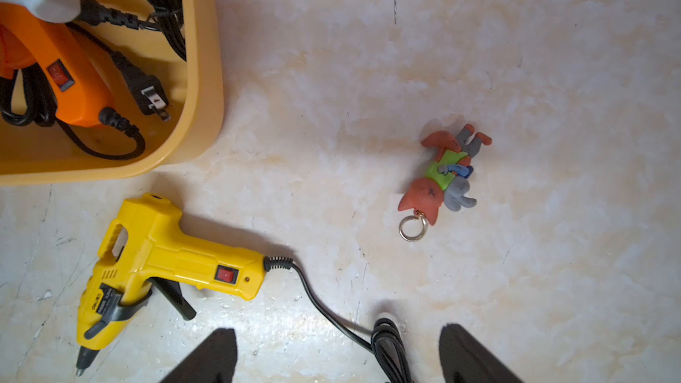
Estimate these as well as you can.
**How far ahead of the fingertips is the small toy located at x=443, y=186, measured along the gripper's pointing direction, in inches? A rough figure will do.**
4 inches

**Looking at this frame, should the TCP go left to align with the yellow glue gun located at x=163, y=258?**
yes

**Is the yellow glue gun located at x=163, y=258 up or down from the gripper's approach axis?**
down

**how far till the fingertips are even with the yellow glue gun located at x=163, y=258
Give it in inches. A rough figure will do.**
3 inches

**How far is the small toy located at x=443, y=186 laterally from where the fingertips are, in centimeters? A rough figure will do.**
8 centimeters right

